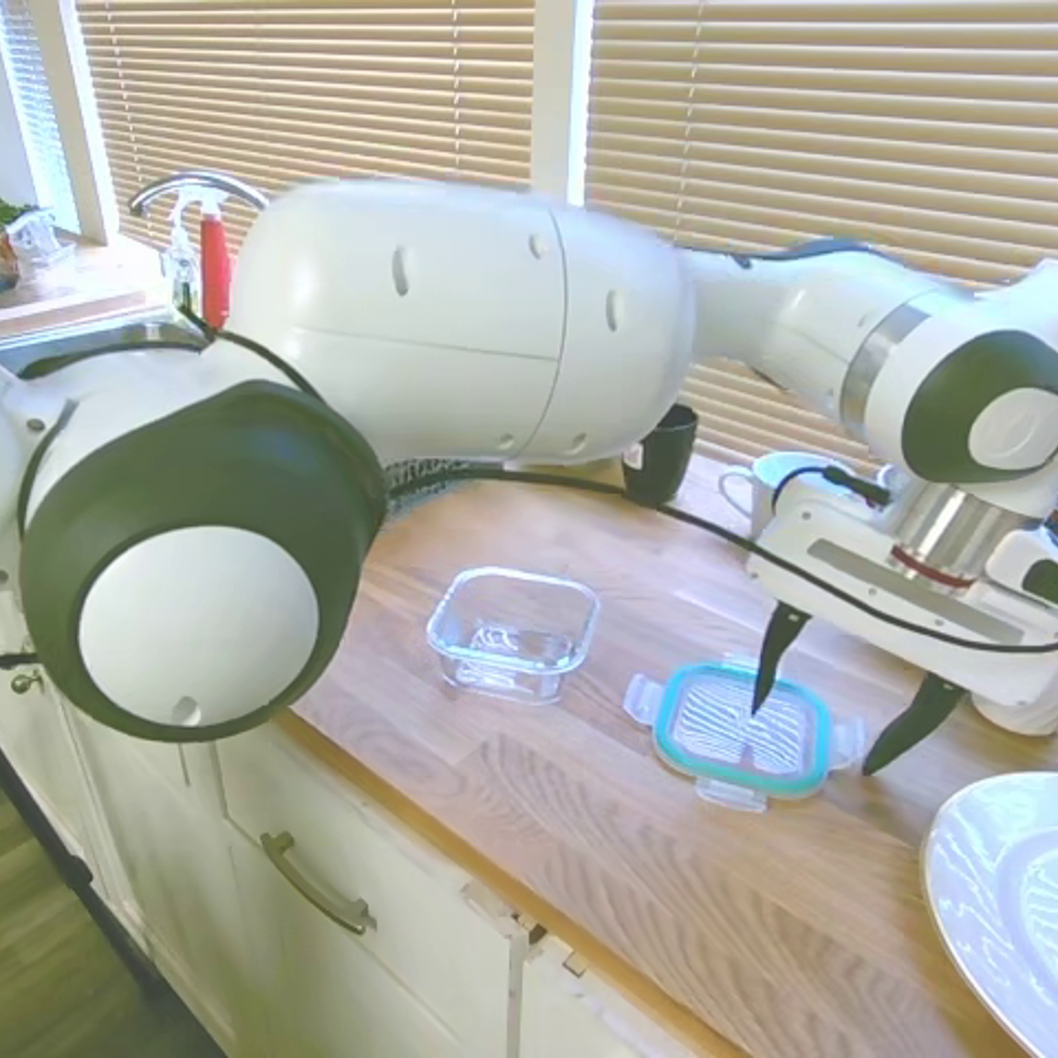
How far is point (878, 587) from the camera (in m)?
0.55
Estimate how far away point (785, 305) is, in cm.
49.3
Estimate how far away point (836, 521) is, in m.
0.55
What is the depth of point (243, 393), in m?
0.27
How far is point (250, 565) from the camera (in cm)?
25.0
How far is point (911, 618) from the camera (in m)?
0.55
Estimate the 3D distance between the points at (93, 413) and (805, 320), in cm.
37.9
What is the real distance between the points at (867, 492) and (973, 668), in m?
0.13
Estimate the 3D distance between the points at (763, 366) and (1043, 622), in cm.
23.0
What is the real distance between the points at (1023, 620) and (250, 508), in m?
0.49
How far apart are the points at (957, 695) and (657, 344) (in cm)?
38.7
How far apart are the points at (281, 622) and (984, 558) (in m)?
0.43
